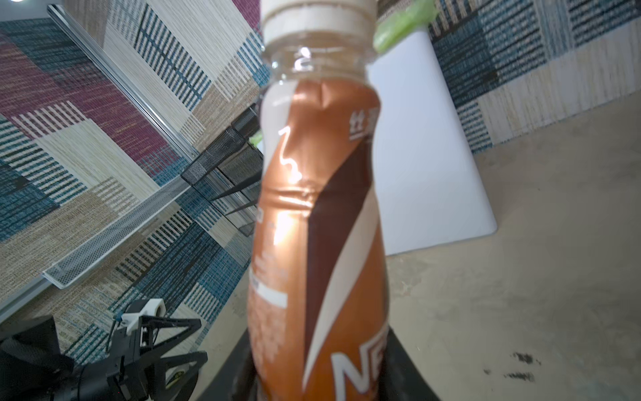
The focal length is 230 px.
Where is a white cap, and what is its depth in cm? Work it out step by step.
Location: (348, 17)
Edges: (261, 22), (375, 22)
Span in pixels = 375 - 261 = 114 px
Actual span ~ 3.0 cm
Depth = focal length * actual span / span in pixels = 230 * 3.0 / 114 = 6.1 cm
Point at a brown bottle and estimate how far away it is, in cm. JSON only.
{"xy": [317, 302], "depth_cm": 5.5}
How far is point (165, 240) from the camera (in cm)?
73.1
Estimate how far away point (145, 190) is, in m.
0.73
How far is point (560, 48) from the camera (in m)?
0.39
